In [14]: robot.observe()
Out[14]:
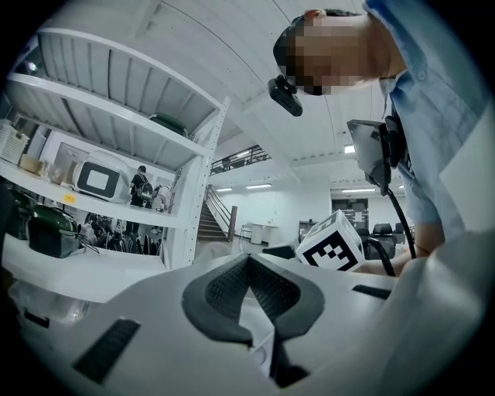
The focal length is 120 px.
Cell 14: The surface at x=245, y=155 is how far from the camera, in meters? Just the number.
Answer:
4.53
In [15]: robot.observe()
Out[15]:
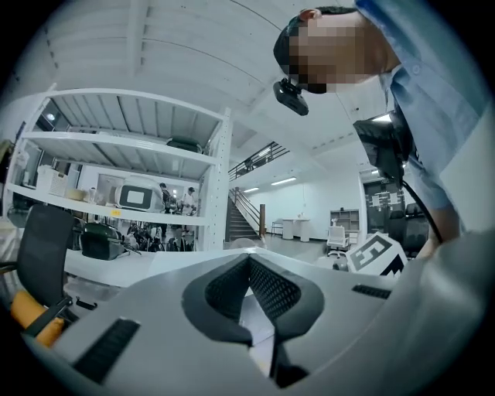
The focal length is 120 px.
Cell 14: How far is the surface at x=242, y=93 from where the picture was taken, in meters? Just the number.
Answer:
1.46
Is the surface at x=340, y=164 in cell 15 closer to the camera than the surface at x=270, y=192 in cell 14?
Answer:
Yes
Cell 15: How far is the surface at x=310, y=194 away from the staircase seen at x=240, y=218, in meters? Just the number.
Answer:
2.67
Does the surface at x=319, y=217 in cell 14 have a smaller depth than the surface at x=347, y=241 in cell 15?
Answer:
No
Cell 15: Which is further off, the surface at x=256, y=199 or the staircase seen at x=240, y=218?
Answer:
surface at x=256, y=199
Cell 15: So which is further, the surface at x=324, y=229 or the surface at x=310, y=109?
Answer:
surface at x=324, y=229
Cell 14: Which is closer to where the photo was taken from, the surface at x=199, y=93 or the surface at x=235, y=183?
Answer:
surface at x=199, y=93
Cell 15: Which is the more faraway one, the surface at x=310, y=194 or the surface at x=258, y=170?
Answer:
surface at x=258, y=170
